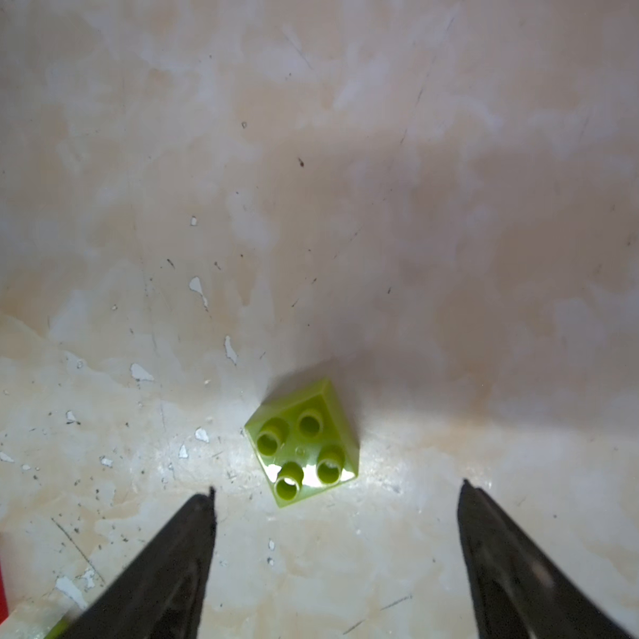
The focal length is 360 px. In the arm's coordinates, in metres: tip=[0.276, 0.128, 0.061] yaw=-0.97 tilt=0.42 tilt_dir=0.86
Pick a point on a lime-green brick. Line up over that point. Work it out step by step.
Lime-green brick: pixel (300, 431)
Spot straight below the gripper: (347, 457)
Gap right in the picture ~ -0.016 m
Gap up in the picture ~ 0.009 m
Picture right, in the arm's axes = (cos(yaw), sin(yaw)) = (cos(-0.97), sin(-0.97)) = (0.565, -0.825)
Picture up, in the arm's axes = (-sin(yaw), cos(yaw)) = (0.825, 0.565)
Move = gap right * picture right + gap up * picture up = -0.016 * (0.565, -0.825) + 0.009 * (0.825, 0.565) = (-0.002, 0.018) m
New position = tip + move = (0.276, 0.128) + (-0.002, 0.018) = (0.274, 0.146) m
Length of the move = sqrt((-0.002)**2 + 0.018**2) = 0.018 m
Lined up already (within 0.02 m)? 0.018 < 0.02, so yes
